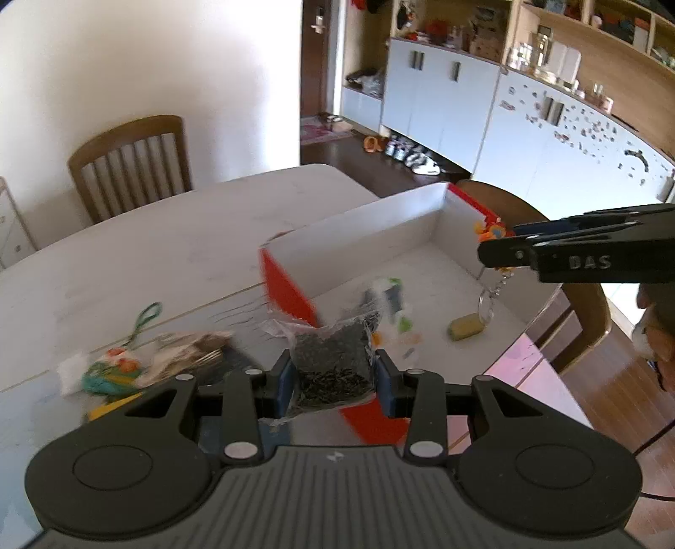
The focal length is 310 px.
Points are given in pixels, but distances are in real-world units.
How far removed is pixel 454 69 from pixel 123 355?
7.323 feet

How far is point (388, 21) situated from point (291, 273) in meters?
2.920

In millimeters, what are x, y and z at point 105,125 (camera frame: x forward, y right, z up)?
(804, -812, 555)

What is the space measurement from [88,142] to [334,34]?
2505 millimetres

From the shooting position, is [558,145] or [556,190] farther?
[556,190]

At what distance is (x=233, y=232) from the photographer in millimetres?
472

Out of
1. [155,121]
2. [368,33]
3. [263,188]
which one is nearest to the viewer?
[263,188]

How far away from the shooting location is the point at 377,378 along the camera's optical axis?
125 mm

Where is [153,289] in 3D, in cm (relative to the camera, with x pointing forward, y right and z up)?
(38.4, -24.6, -1.1)

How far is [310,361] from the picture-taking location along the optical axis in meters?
0.133

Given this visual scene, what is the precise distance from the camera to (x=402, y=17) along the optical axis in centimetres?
176.6

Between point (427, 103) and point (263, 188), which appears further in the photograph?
point (427, 103)

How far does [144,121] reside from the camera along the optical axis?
0.837 m

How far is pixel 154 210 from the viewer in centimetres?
50.7

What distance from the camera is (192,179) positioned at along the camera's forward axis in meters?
1.168

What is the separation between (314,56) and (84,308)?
3.009 metres

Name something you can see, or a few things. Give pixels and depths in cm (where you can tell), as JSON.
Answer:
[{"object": "green-white packet", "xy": [392, 304], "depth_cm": 32.5}, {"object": "green-orange knit toy", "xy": [110, 372], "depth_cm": 25.4}, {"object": "ring", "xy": [484, 304]}, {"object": "table", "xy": [147, 253], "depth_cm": 43.1}, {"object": "yellow sponge-like block", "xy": [464, 327], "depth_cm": 34.6}]

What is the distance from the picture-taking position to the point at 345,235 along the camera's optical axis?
1.155 feet
